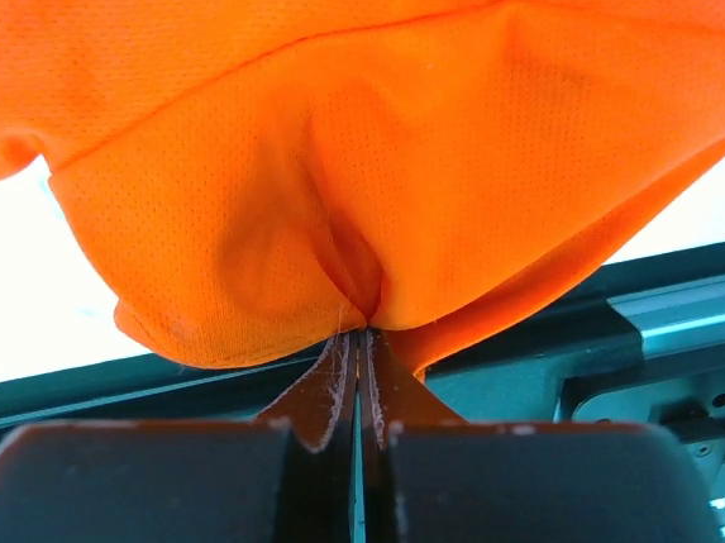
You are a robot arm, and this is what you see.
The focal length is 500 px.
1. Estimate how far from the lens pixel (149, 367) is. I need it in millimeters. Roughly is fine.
149
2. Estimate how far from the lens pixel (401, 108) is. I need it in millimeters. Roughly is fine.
106
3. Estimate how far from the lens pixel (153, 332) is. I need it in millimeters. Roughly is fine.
119
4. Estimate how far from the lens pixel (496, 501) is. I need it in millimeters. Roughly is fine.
31
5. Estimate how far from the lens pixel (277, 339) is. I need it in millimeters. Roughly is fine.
129
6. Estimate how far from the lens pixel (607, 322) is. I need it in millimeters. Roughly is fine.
157
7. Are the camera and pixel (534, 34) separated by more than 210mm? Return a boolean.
false
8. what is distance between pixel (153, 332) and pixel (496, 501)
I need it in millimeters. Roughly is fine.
106
